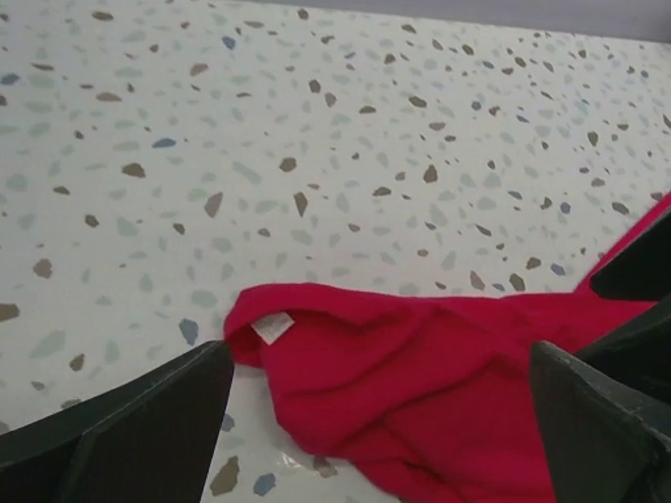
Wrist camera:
In this photo, with respect to the shirt at [424, 395], does the white label at [273, 328] appear left or right? left
Would the fingertips end up short of the white label at [273, 328] if the gripper moved forward exactly 12 inches? Yes or no? no
